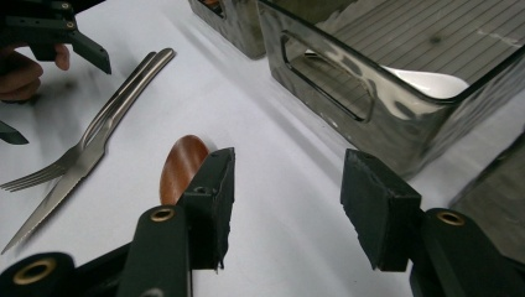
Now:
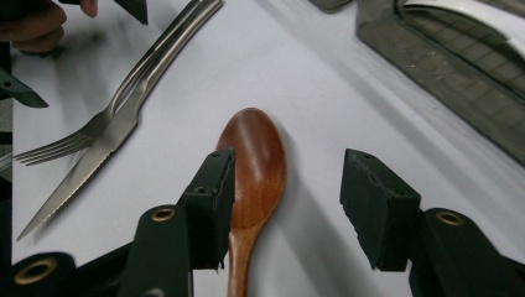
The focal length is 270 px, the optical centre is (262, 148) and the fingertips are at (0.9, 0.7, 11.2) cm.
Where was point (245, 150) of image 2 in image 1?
[186, 167]
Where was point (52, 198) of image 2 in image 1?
[32, 217]
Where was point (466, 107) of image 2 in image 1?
[342, 125]
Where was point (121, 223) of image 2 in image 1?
[91, 232]
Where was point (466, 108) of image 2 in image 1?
[342, 126]
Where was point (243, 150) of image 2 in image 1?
[184, 167]
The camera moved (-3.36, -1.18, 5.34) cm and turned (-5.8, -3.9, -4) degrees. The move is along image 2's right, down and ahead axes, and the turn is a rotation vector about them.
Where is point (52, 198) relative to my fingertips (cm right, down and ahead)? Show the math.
Match in image 1: (32, 217)
Lens distortion: small
With the camera's turn undone = (32, 217) rotated by (5.8, 3.9, 4) degrees = (63, 171)
Shift in y = 171 - 198 = -27 px
Pixels from centre = 171 - 148 = 23 px
Depth = (focal length * move down - pixels from centre * move ahead) / shift = (270 * (-1.18) - 23 * 5.34) / (-27) = (-318.6 - 122.82) / (-27) = -441.42 / (-27) = 16.3 cm
Right of the camera ≈ -12.8 cm
Down from the camera ≈ 3.1 cm
From the fingertips = (right, down, depth) - fingertips = (-12.8, 3.1, 16.3) - (0.9, 0.7, 11.2) = (-13.7, 2.4, 5.1) cm
Would the fingertips close on that exact spot? no
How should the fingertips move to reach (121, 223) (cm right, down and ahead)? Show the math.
Match in image 1: (91, 232)
Lens distortion: small
With the camera's turn undone = (91, 232) rotated by (5.8, 3.9, 4) degrees = (115, 190)
Shift in y = 190 - 223 = -33 px
Pixels from centre = 190 - 148 = 42 px
Depth = (focal length * move down - pixels from centre * move ahead) / shift = (270 * (-1.18) - 42 * 5.34) / (-33) = (-318.6 - 224.28) / (-33) = -542.88 / (-33) = 16.5 cm
Right of the camera = (x - centre x) * depth / focal length = (121 - 262) * 16.5 / 270 = -8.6 cm
Down from the camera = (y - centre y) * depth / focal length = (223 - 148) * 16.5 / 270 = 4.6 cm
From the fingertips = (right, down, depth) - fingertips = (-8.6, 4.6, 16.5) - (0.9, 0.7, 11.2) = (-9.5, 3.9, 5.3) cm
Would the fingertips close on that exact spot? no
